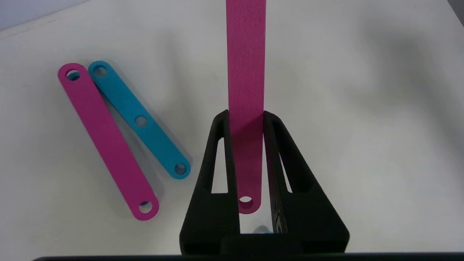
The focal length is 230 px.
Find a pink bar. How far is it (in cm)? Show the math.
Position in the image: (81, 90)
Edges: (67, 64), (151, 218)
Size in pixels = sqrt((151 - 67)^2 + (218 - 64)^2) = 175 px
Actual size ≈ 13.2 cm
Depth = focal length * actual size / size in pixels = 230 * 13.2 / 175 = 17.3 cm
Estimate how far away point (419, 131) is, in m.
0.314
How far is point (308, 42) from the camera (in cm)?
27.7
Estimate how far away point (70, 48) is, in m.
0.190
